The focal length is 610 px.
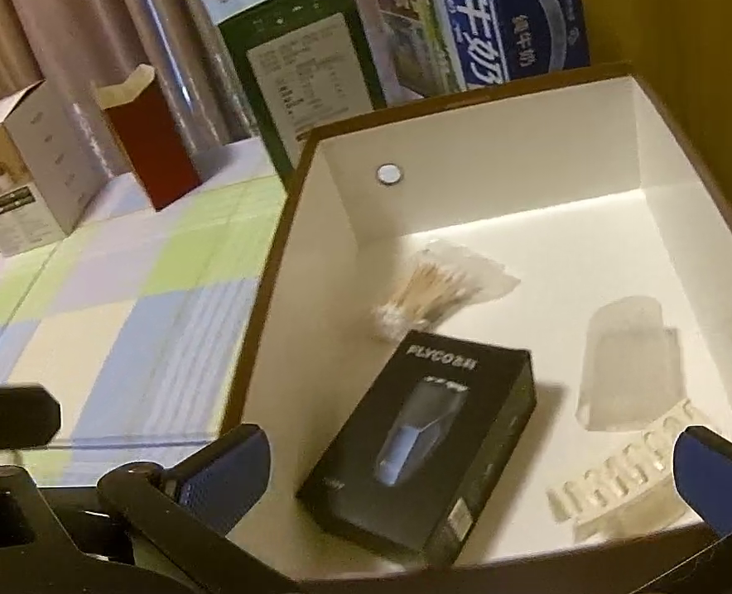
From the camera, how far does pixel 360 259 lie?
50.4 centimetres

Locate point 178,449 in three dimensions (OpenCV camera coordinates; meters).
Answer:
(-0.139, 0.109, 0.429)

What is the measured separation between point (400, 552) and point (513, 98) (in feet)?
1.014

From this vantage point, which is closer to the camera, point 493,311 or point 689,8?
point 493,311

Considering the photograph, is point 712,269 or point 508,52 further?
point 508,52

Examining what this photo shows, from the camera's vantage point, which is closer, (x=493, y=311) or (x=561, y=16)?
(x=493, y=311)

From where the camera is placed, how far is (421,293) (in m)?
0.428

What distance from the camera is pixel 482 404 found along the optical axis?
0.315 meters

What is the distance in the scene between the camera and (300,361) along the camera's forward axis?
35.7cm

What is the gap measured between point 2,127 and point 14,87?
1126 mm

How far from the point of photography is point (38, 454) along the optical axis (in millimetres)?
474

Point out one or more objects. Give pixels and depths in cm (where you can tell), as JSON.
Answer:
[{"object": "black Flyco shaver carton", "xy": [421, 443], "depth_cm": 31.0}, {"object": "ribbed plastic strip", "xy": [618, 484], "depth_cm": 25.6}, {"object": "clear cap", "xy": [628, 366]}, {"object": "cotton-swab bag", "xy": [440, 280], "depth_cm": 43.4}]

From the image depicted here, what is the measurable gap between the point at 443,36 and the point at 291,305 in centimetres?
35.4

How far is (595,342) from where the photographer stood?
1.217ft

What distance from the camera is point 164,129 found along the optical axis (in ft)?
2.175

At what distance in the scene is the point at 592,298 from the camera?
398 mm

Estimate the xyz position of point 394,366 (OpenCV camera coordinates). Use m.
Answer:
(0.016, 0.040, 0.354)

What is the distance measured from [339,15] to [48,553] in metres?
0.528
